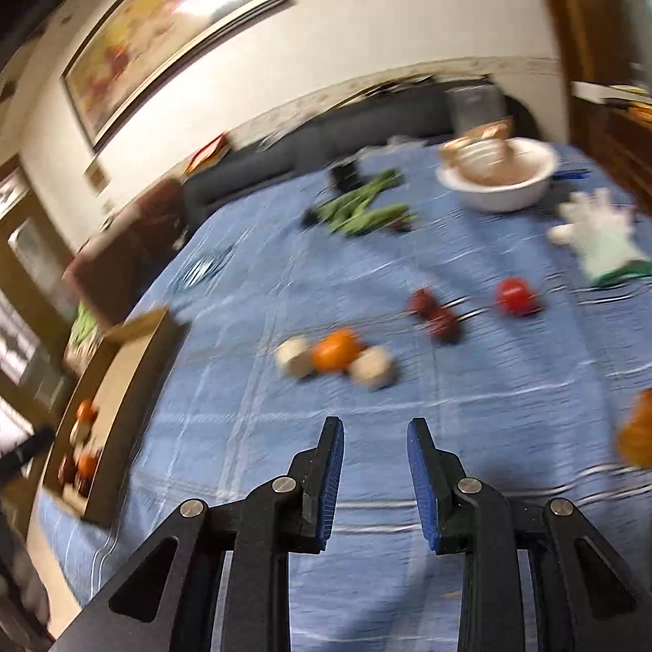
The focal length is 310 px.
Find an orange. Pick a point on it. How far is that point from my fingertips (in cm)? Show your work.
Where the fingertips would meet: at (374, 431), depth ≈ 12.9 cm
Orange: at (334, 351), depth ≈ 22.5 cm
Forward = object depth - fingertip depth = 22.5 - 12.9 = 9.6 cm
Right of the fingertips ≈ -2.8 cm
Down from the fingertips ≈ -3.3 cm
Straight-line distance = √(forward² + right² + down²) = √(9.6² + (-2.8)² + (-3.3)²) = 10.5 cm
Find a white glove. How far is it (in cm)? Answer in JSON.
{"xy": [600, 235], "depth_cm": 22.1}
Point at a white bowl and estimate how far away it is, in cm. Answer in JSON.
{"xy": [500, 173], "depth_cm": 29.4}
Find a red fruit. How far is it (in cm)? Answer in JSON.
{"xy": [515, 296], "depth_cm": 21.3}
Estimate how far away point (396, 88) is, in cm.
102.1
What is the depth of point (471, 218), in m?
0.327
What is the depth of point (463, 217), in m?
0.333
